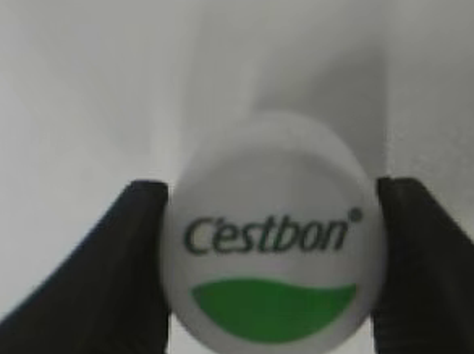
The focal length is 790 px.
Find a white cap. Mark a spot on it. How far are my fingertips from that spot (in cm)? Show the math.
Where the fingertips would meet: at (274, 237), depth ~ 12.1 cm
White cap: at (272, 246), depth ~ 9.6 cm
Ahead = object depth - fingertip depth = 9.6 - 12.1 = -2.5 cm
Right of the fingertips ~ 0.0 cm
Down from the fingertips ~ -0.4 cm
Total distance = sqrt(ahead**2 + right**2 + down**2) = sqrt((-2.5)**2 + 0.0**2 + (-0.4)**2) = 2.5 cm
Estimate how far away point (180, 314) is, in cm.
9.9
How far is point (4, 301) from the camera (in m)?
0.14
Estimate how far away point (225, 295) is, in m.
0.10
